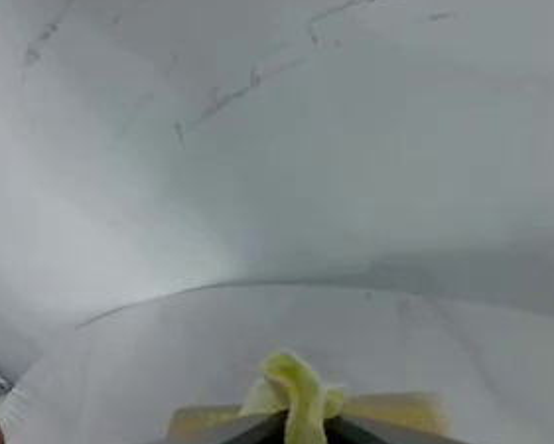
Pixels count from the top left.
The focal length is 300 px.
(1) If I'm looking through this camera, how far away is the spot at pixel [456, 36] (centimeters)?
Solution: Estimated at 15.6 cm.
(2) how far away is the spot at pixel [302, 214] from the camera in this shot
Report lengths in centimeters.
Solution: The spot at pixel [302, 214] sits about 26.5 cm away.
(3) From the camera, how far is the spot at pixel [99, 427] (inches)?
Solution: That's 10.0 in.
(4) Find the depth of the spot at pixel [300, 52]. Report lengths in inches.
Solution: I'd say 7.5 in.
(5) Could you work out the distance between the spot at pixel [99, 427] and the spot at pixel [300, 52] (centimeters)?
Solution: Somewhere around 39.4 cm.
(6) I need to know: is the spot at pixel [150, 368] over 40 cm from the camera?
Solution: No.
